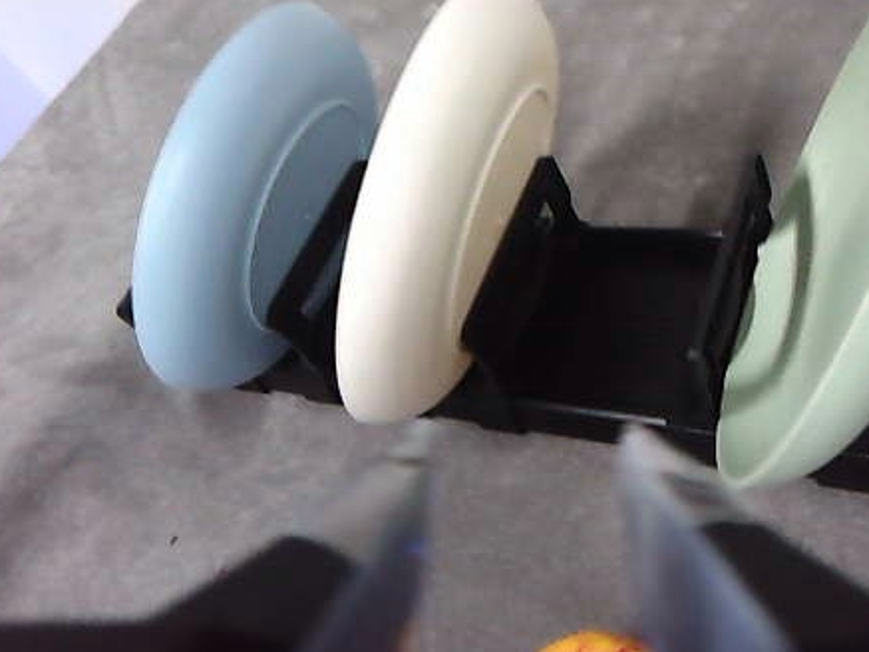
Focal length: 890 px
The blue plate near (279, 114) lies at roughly 39.2 centimeters from the camera.
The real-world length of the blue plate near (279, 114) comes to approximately 19.0 centimeters.
